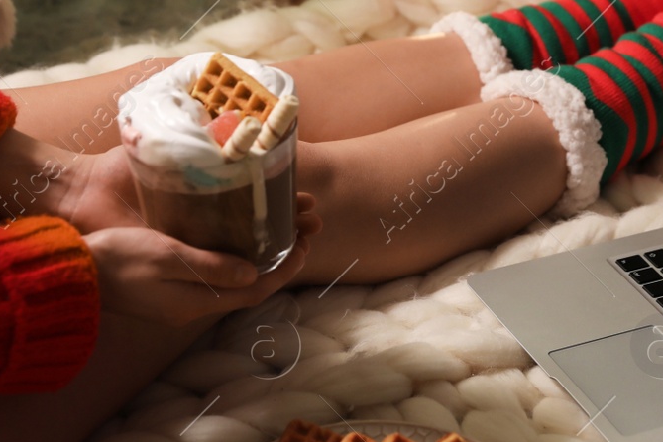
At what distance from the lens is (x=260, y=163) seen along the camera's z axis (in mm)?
701

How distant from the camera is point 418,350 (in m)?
0.89

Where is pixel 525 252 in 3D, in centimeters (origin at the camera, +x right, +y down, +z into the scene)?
(15, 2, 100)

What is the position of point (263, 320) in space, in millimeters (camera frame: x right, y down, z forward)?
(-47, 70, 950)

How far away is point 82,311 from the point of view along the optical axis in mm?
752

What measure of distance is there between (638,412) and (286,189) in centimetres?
26

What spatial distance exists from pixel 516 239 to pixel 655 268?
125mm

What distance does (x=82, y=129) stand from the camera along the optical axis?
0.99 metres

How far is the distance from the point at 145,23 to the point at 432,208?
652mm

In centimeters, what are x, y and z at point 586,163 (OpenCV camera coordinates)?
(20, -5, 103)

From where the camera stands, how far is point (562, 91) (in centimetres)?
103

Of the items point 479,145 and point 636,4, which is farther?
point 636,4

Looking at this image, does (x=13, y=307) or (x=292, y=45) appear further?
(x=292, y=45)

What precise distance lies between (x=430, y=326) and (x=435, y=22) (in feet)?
1.53

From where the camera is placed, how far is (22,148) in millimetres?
887

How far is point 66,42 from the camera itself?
150cm

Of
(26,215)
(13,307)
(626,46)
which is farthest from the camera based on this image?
(626,46)

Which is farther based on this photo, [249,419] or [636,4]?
[636,4]

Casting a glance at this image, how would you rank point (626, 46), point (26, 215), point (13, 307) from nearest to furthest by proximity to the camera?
point (13, 307)
point (26, 215)
point (626, 46)

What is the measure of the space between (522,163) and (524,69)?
152mm

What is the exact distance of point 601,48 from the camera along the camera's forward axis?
3.90 ft

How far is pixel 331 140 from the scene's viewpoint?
40.6 inches

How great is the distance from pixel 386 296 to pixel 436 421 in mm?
163
